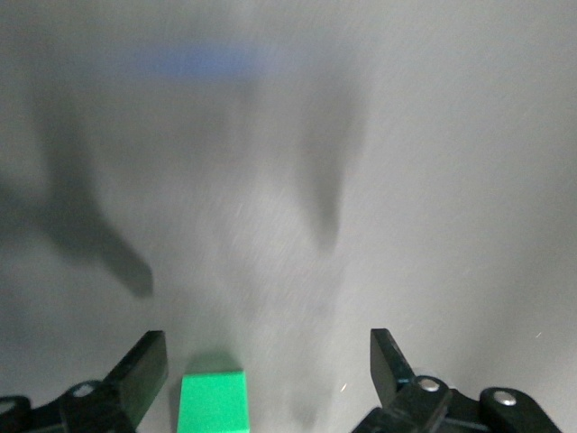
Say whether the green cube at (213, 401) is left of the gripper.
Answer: Yes
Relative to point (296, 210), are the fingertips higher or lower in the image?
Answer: Lower.
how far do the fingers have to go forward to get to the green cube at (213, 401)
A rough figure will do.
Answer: Approx. 1cm.
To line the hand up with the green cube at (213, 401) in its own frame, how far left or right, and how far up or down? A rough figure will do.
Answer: Left by 3cm, then down by 3cm.
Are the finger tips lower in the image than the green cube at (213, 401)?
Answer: No.
